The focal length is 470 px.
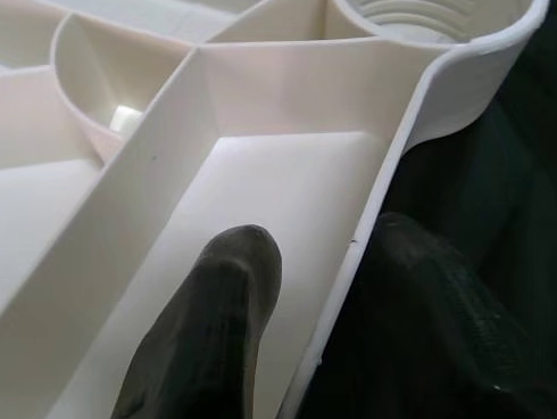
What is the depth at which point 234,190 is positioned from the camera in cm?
14.7

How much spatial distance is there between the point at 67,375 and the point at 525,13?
0.499ft

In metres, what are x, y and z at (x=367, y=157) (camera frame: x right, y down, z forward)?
(0.028, -0.016, 0.143)

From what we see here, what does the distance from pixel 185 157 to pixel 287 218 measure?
0.123 ft

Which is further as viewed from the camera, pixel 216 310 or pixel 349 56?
pixel 349 56

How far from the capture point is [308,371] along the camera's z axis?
80 mm

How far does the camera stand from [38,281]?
0.349ft

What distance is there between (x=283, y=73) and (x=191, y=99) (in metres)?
0.03

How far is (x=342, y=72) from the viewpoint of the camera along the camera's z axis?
0.445 ft

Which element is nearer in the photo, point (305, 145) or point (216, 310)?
point (216, 310)

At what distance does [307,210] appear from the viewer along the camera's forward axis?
138 millimetres

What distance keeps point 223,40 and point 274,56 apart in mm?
38

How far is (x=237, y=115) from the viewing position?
0.501ft

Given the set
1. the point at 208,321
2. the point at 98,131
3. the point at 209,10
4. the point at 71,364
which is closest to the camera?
the point at 208,321

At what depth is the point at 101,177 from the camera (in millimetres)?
120

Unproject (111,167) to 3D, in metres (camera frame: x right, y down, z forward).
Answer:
(-0.045, -0.011, 0.124)

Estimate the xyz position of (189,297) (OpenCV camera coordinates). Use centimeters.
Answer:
(-1.3, 1.3, 6.8)

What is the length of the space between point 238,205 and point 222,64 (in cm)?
4.5

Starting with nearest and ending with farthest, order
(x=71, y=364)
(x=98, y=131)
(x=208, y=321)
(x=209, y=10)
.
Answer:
1. (x=208, y=321)
2. (x=71, y=364)
3. (x=98, y=131)
4. (x=209, y=10)

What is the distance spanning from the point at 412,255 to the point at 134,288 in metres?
0.09

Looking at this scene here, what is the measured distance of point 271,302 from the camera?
0.08 metres

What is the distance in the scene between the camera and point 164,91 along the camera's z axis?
0.448 feet

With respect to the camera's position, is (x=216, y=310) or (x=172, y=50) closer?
(x=216, y=310)
